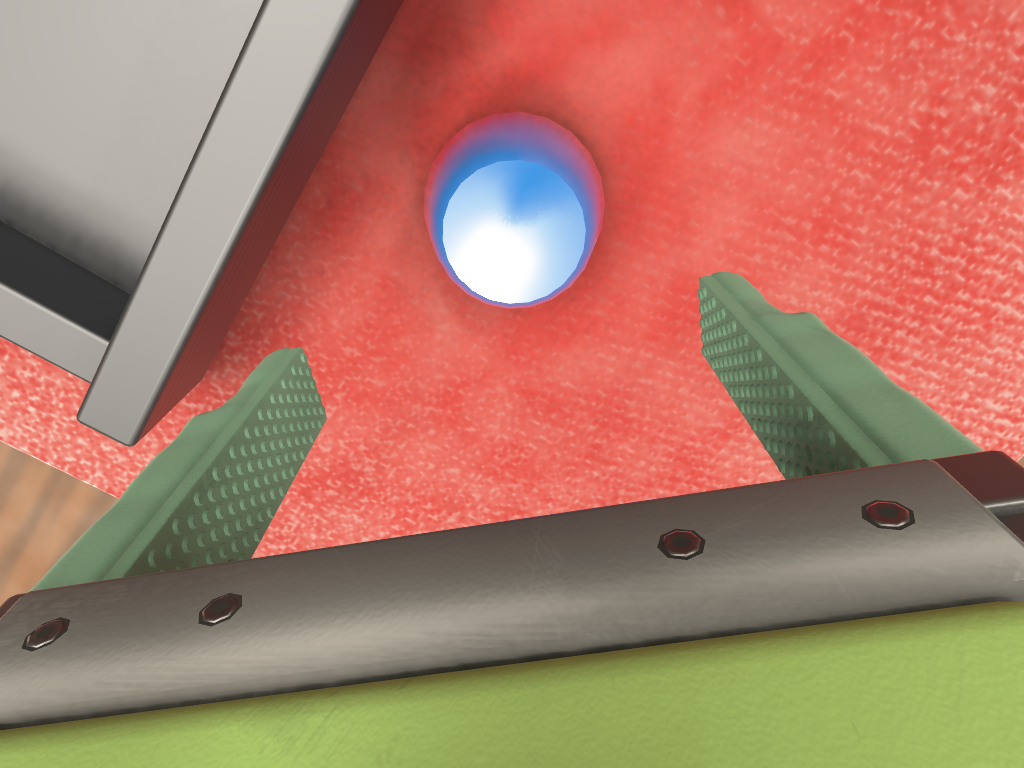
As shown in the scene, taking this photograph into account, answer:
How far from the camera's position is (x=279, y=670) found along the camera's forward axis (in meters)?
0.06

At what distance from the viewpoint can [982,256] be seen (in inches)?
14.37

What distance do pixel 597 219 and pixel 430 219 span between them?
0.257 feet

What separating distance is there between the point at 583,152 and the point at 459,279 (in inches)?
3.60

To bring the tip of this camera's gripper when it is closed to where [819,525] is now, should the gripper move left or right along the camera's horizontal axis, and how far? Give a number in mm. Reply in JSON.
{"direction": "right", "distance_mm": 34}

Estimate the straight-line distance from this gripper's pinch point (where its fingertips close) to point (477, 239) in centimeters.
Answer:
12.1

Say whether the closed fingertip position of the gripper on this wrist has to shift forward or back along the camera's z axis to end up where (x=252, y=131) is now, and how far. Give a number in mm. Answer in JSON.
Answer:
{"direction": "forward", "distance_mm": 71}

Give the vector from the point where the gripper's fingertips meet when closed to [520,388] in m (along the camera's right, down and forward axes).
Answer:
(0.008, 0.012, 0.216)

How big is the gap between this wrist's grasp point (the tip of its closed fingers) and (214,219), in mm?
160

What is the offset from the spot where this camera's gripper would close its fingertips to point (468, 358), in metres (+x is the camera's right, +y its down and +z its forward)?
(-0.024, -0.006, 0.208)

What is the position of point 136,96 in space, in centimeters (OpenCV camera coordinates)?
(-18.8, -14.4, 32.7)

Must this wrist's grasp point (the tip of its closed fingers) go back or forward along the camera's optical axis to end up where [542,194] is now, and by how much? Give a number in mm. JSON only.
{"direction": "forward", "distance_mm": 98}

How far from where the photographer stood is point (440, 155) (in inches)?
12.92

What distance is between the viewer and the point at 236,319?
383 mm

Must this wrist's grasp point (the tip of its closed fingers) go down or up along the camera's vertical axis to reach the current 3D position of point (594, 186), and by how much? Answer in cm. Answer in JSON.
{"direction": "up", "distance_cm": 8.5}

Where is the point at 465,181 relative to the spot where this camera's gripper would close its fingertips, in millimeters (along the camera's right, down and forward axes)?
(-18, -78, 96)

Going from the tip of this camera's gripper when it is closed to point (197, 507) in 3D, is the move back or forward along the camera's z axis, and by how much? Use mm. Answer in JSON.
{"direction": "back", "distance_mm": 63}

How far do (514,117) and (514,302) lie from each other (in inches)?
3.63

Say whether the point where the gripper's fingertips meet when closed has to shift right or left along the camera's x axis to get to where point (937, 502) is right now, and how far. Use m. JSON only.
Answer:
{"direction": "right", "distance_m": 0.046}

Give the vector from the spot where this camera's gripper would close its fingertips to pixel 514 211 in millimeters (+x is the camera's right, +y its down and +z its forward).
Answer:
(4, -66, 101)
